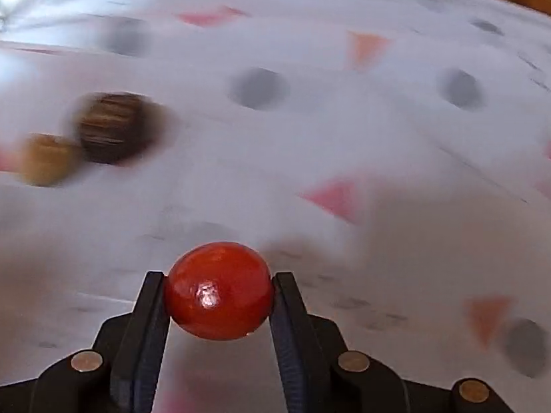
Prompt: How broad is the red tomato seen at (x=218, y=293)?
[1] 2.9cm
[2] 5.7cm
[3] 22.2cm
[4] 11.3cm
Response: [1] 2.9cm

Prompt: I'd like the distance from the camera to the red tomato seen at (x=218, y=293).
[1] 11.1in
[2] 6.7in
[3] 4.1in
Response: [3] 4.1in

